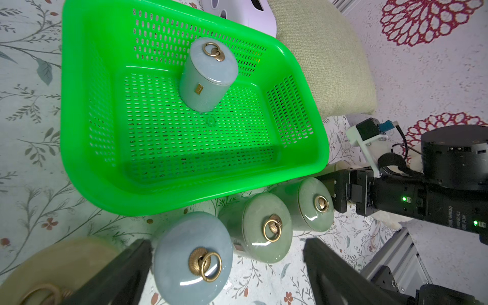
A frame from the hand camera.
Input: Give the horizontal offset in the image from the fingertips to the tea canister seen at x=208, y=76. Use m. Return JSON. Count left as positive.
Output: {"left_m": 0.034}
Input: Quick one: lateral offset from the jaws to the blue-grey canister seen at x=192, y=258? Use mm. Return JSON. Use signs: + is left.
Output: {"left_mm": 36}
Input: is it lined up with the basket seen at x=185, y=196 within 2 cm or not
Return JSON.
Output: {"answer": false}
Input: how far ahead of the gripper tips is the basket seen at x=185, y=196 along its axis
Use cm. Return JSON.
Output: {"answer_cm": 6.8}
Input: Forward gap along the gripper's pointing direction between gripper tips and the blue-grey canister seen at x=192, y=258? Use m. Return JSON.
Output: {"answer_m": 0.035}
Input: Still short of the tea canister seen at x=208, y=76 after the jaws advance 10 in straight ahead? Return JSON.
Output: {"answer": false}
